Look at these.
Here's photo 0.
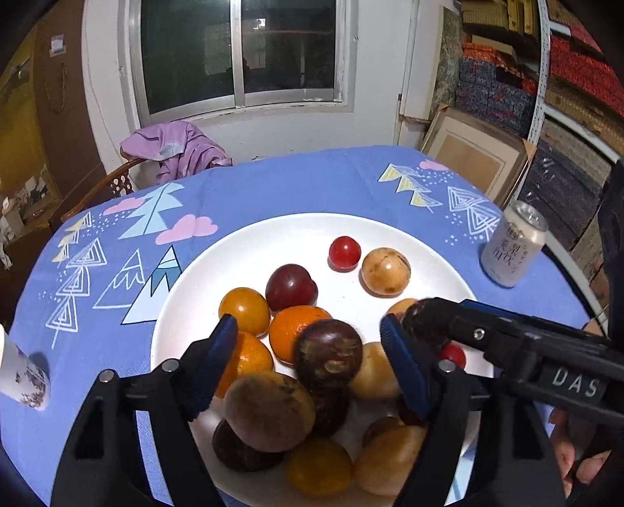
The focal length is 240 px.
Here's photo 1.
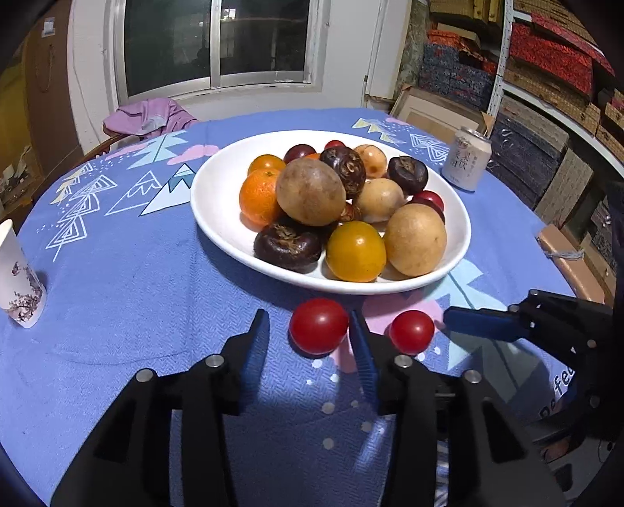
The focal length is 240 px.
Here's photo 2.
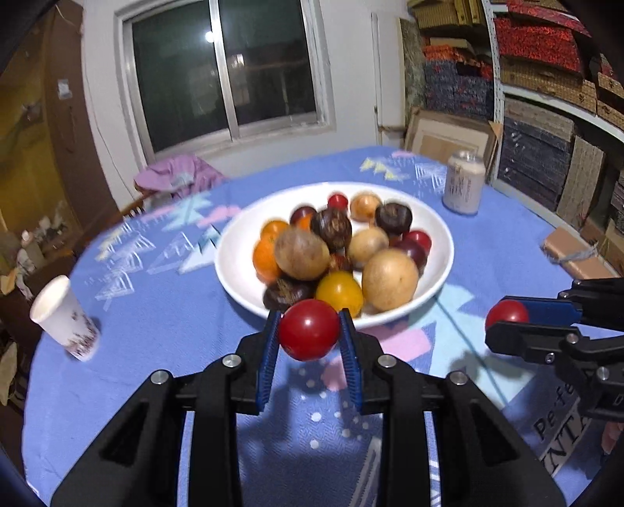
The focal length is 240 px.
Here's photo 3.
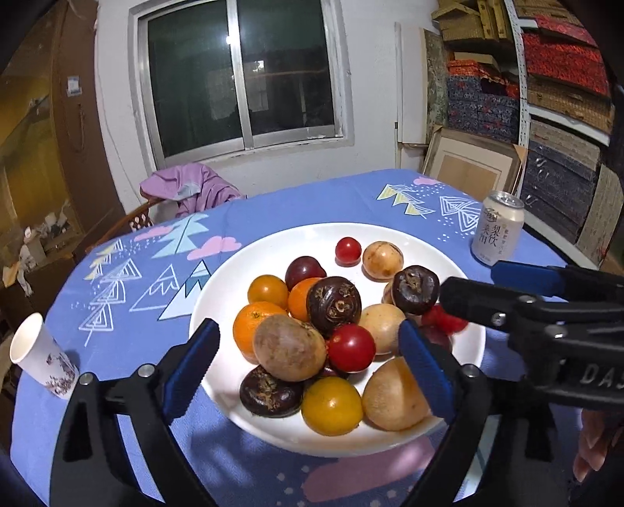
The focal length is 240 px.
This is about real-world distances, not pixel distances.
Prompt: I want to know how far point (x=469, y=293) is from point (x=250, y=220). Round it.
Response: about 0.36 metres

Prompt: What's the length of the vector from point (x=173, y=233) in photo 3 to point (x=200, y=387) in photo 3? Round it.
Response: about 0.32 metres

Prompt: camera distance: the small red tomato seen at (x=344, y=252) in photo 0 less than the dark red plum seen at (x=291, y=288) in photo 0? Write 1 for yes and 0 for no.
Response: 0

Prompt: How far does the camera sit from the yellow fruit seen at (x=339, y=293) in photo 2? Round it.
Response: about 0.17 metres

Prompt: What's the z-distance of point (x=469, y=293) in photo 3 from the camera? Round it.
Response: about 0.09 metres

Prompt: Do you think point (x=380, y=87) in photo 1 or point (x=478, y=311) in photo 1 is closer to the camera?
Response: point (x=478, y=311) in photo 1

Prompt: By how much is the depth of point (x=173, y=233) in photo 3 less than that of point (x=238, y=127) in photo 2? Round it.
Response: 0.80 metres

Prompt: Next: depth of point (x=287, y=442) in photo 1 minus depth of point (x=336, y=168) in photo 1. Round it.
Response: about -0.07 metres

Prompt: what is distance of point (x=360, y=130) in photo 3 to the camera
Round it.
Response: about 1.21 metres

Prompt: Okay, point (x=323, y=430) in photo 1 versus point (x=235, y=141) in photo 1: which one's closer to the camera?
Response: point (x=323, y=430) in photo 1

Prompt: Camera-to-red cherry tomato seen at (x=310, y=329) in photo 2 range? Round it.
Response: about 0.10 metres

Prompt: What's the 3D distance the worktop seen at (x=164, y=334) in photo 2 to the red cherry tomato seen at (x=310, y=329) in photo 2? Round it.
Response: about 0.18 metres

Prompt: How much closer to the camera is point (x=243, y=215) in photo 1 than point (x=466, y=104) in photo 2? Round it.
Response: 0.73 metres

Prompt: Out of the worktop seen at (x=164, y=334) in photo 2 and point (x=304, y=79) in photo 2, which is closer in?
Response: the worktop seen at (x=164, y=334) in photo 2

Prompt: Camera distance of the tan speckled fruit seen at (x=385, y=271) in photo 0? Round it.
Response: about 0.19 metres

